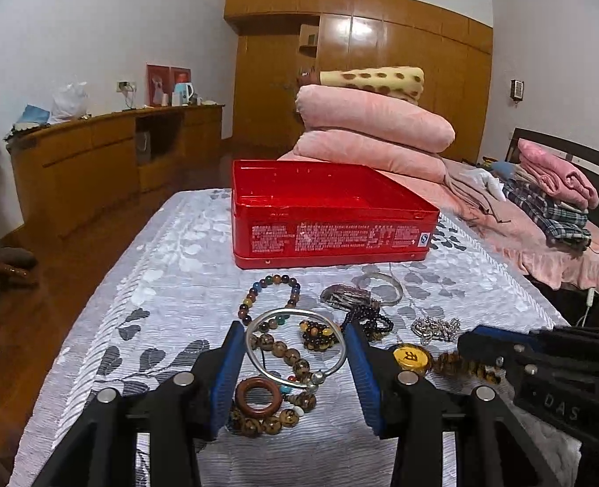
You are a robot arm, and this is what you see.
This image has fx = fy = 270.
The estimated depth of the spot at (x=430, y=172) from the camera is 97.5 centimeters.
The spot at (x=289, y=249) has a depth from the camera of 27.2 centimeters.
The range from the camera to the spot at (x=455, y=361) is 16.7 centimeters.
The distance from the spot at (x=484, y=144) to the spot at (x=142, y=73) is 386.8 centimeters.
